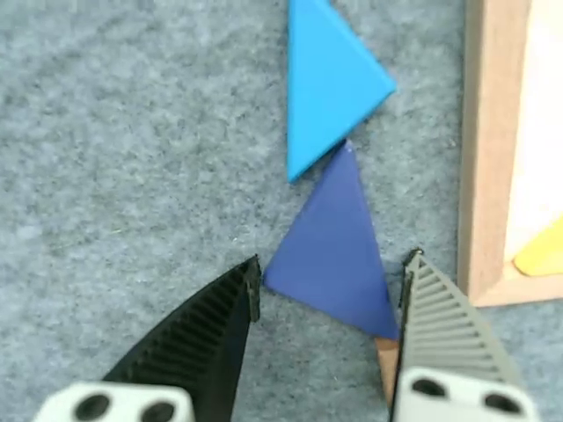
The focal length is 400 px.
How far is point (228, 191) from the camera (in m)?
0.11
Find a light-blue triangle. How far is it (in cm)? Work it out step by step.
Position in the image: (337, 83)
Edges: (288, 90), (392, 90)
Size in the image = 392 - 288 = 104 px
Actual size ≈ 2.3 cm
Distance from the camera = focal length × actual size / size in the image = 400 × 2.3 / 104 = 8.8 cm
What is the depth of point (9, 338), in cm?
13.7
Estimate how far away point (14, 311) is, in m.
0.13
